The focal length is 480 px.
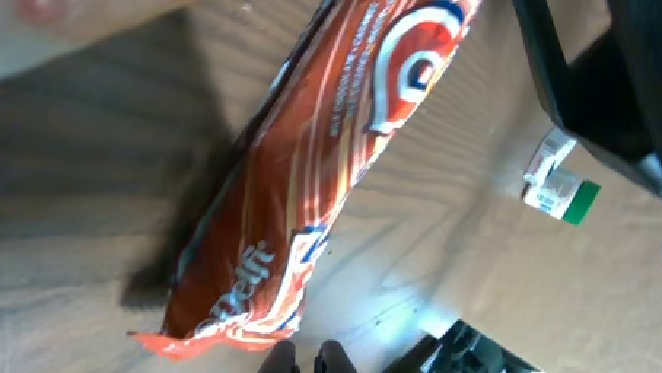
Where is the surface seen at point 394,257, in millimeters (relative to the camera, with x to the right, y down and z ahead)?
(37, 42, 282)

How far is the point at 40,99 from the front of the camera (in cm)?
6.7

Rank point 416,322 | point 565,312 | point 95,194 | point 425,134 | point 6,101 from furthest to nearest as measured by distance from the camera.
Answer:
point 565,312
point 416,322
point 425,134
point 95,194
point 6,101

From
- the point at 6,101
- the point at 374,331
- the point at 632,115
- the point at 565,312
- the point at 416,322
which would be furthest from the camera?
the point at 565,312

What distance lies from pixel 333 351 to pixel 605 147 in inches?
5.02

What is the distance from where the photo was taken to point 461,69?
0.217 meters

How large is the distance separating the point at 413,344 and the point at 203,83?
0.506 metres

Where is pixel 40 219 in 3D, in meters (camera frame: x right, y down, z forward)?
(-0.049, 0.005, 0.076)

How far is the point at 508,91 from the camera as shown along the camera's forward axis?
31.4 centimetres

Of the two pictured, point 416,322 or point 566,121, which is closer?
point 566,121

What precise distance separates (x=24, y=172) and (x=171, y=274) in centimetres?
4.9

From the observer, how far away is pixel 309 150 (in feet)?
0.343

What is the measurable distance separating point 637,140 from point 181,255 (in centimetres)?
14.4

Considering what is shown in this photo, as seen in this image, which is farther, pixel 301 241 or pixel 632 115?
pixel 632 115

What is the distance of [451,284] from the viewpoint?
555 mm

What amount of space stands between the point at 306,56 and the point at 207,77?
0.089ft

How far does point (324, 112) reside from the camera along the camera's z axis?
106 millimetres

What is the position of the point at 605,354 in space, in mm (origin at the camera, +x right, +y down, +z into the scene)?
(456, 281, 804)

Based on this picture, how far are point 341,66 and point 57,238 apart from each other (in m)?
0.068

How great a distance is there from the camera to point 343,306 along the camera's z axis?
0.245 m

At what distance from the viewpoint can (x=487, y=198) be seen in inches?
18.31

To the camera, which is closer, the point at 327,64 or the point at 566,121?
the point at 327,64

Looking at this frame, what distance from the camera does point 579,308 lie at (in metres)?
0.825
